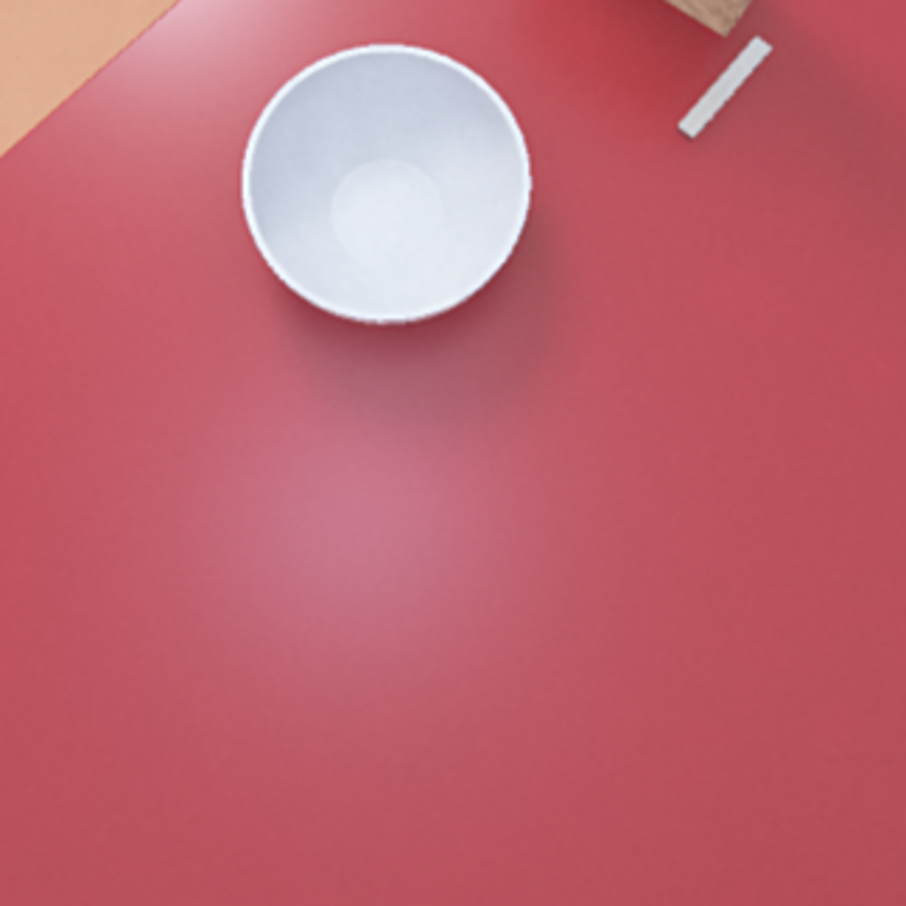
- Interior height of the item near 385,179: 55 mm
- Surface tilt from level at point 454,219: 31 deg
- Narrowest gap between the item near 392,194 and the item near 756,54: 96 mm
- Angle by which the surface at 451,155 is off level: 37 deg
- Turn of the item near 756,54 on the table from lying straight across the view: 49 deg
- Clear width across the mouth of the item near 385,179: 135 mm
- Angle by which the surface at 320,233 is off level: 32 deg
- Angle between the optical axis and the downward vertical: 8 deg
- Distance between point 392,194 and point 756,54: 207 mm
